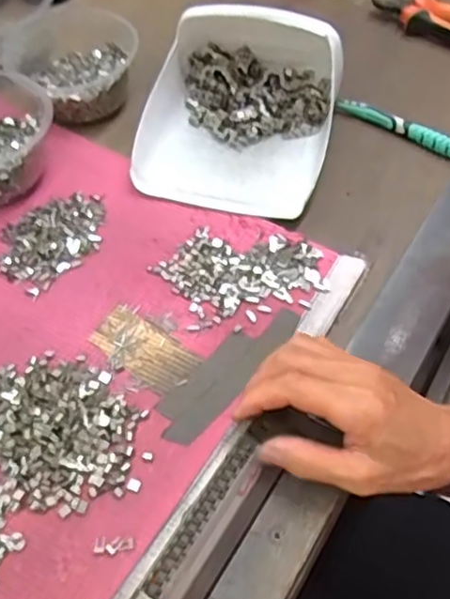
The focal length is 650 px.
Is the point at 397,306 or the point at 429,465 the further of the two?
the point at 397,306

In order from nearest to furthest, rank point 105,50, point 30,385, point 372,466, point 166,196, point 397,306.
point 372,466 < point 30,385 < point 397,306 < point 166,196 < point 105,50

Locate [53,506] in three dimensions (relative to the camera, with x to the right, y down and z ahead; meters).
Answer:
(-0.099, 0.119, 0.385)

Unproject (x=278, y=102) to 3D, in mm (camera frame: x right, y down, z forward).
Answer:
(47, -172, 562)

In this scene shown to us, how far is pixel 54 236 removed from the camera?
1.615 ft

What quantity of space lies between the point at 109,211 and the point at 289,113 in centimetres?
18.1

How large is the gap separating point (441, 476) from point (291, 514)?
3.55 inches

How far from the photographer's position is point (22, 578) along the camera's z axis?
1.204 feet

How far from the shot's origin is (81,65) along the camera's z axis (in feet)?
2.00

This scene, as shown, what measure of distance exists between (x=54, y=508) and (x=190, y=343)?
132mm

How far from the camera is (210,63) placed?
1.897ft

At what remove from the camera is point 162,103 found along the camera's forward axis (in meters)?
0.56

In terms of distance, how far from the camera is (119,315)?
0.46 meters

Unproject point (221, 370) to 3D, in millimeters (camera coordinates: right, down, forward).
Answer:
(-2, 47, 435)

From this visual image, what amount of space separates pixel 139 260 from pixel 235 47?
23.6 cm

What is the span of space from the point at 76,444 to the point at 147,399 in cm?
5.1

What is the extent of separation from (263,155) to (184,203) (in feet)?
0.28

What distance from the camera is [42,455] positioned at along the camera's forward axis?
0.40 meters

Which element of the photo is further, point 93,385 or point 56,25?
point 56,25

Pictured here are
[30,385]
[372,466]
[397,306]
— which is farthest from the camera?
[397,306]

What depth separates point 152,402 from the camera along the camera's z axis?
42.3cm

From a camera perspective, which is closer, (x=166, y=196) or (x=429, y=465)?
(x=429, y=465)

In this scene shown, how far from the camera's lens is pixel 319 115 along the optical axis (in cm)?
55.7
